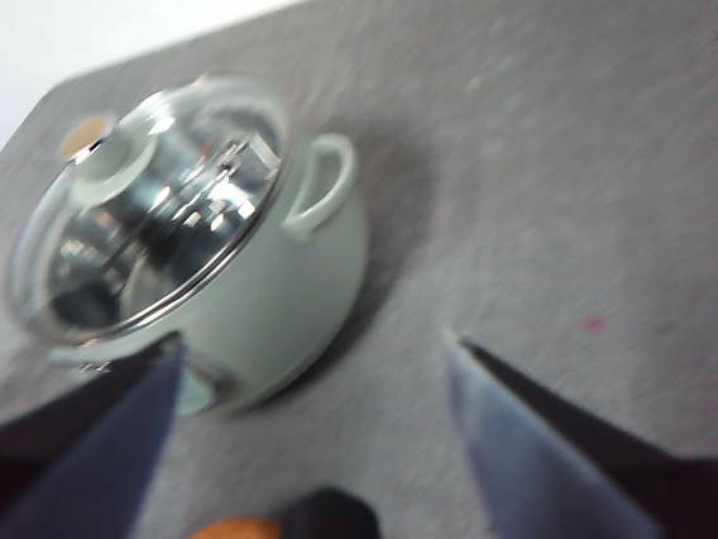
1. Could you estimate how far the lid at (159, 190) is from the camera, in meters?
0.479 meters
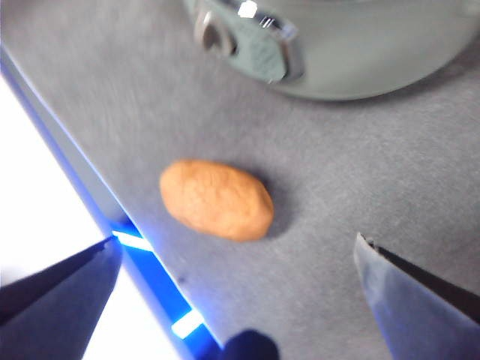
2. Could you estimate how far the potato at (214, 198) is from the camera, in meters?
0.240 meters
